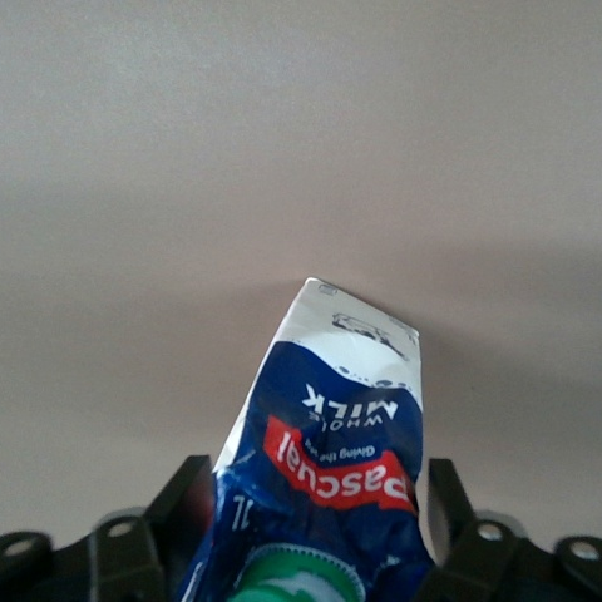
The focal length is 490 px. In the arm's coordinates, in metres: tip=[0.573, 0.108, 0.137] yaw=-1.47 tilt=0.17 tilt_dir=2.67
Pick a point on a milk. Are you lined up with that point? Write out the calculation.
Milk: pixel (334, 420)
Spot straight below the gripper: (356, 342)
Offset right in the picture ≈ 0.004 m
Offset up in the picture ≈ 0.022 m (measured parallel to the ground, though from here the point appears below the landing spot)
Picture right, in the arm's axes = (cos(yaw), sin(yaw)) = (cos(-1.47), sin(-1.47)) = (0.101, -0.995)
Picture up, in the arm's axes = (-sin(yaw), cos(yaw)) = (0.995, 0.101)
Move = offset right * picture right + offset up * picture up = 0.004 * (0.101, -0.995) + 0.022 * (0.995, 0.101) = (0.022, -0.002) m
Goal = tip + move = (0.573, 0.108) + (0.022, -0.002) = (0.595, 0.106) m
Distance to move = sqrt(0.022^2 + (-0.002)^2) = 0.022 m
Lined up (within 0.02 m)? 0.022 >= 0.02, so no
